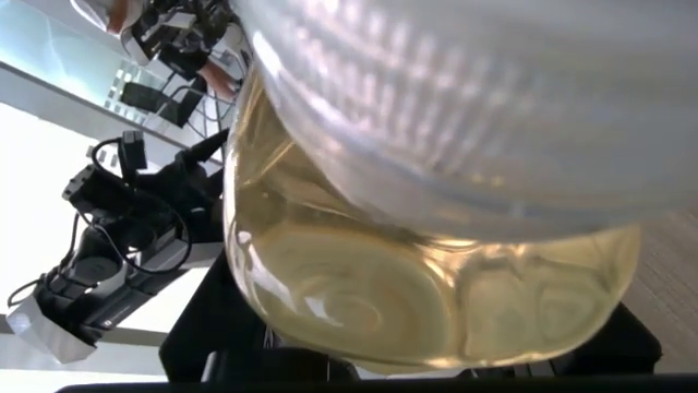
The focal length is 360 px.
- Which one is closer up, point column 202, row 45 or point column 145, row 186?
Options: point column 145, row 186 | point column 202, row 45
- point column 145, row 186
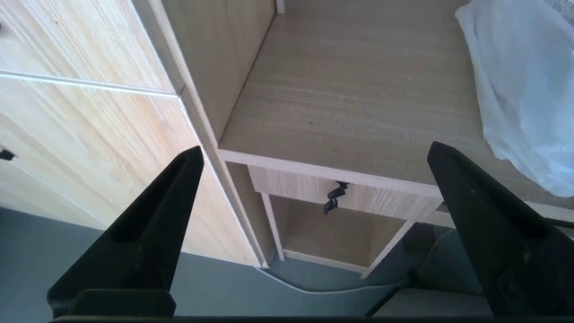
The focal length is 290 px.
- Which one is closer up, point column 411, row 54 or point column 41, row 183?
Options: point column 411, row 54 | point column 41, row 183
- point column 411, row 54
